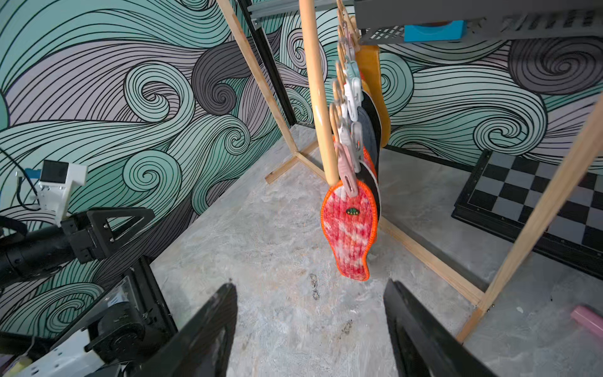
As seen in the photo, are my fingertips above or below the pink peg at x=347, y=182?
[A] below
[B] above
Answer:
[A] below
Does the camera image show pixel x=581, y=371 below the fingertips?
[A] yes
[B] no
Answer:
[A] yes
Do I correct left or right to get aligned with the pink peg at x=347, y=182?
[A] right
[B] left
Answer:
[A] right
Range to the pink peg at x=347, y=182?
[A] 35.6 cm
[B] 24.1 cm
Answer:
[B] 24.1 cm
